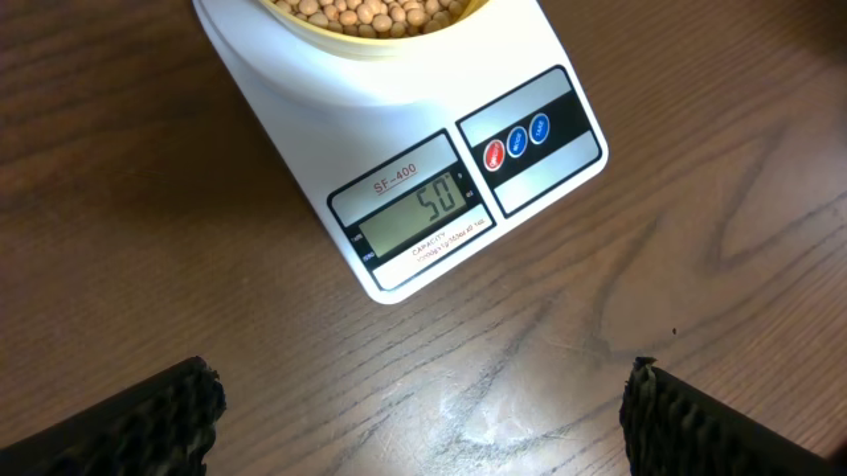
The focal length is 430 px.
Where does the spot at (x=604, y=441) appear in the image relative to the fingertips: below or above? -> Below
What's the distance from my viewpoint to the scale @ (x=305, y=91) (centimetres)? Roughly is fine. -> Approximately 19cm
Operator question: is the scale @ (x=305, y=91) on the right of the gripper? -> No
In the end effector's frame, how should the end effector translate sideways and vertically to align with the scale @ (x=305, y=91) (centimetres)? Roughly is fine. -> Left: 5cm, up: 5cm
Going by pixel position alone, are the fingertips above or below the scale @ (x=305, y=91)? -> Below
